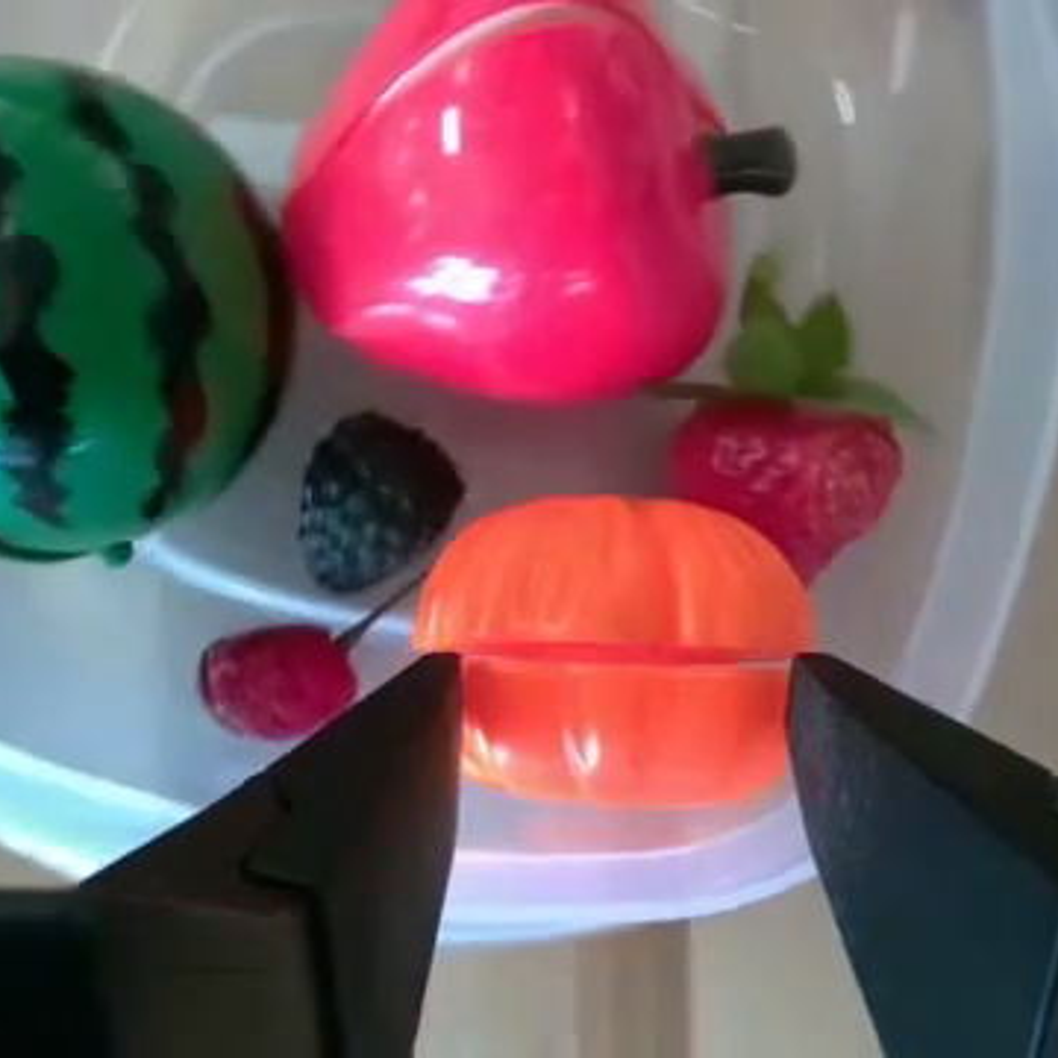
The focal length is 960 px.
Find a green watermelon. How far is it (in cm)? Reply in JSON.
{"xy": [16, 307], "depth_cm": 9.8}
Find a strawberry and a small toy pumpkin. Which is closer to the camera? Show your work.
Strawberry: pixel (789, 445), depth: about 14.0 cm
Small toy pumpkin: pixel (618, 606), depth: about 10.6 cm
Depths: 10.6 < 14.0
Closer: small toy pumpkin
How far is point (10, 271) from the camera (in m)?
0.10
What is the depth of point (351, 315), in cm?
11.7
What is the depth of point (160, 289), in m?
0.10
